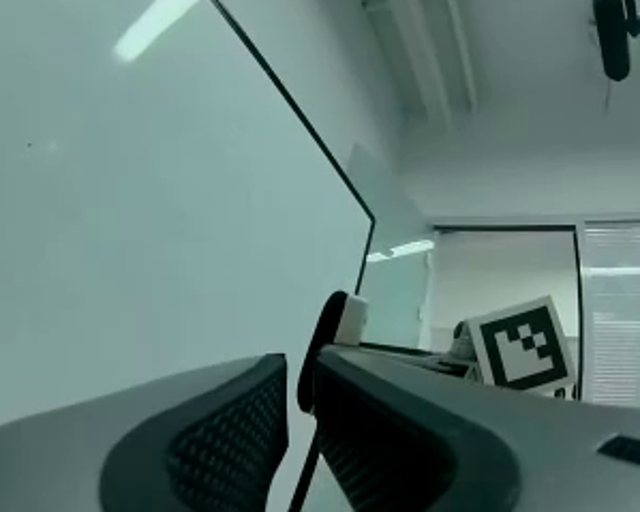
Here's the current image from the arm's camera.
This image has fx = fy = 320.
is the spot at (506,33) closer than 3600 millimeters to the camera yes
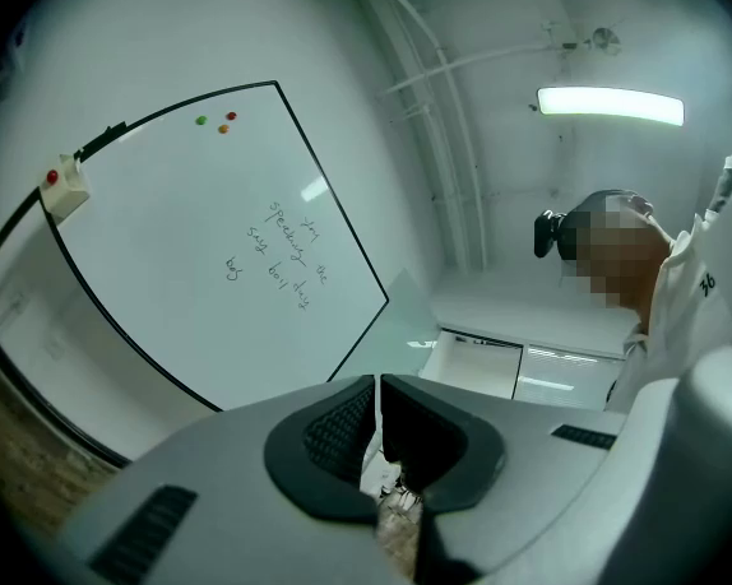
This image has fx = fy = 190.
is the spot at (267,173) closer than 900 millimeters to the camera yes
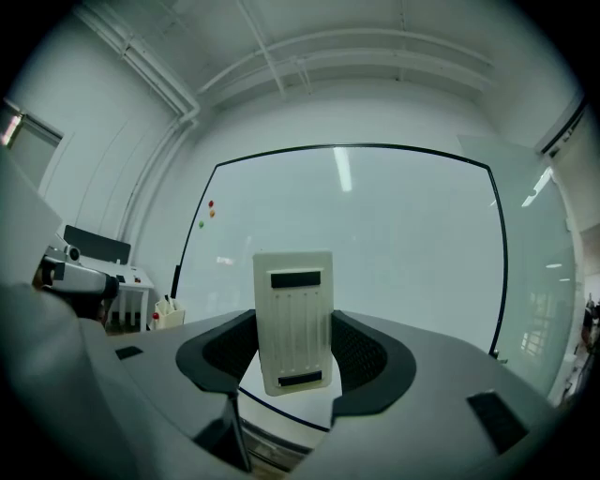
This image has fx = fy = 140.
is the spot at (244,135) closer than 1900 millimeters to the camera yes
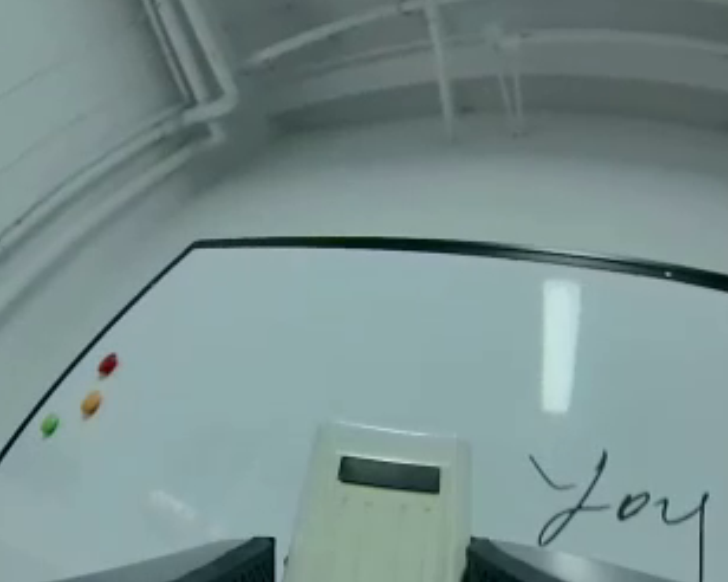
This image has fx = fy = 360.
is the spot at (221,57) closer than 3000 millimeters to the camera yes
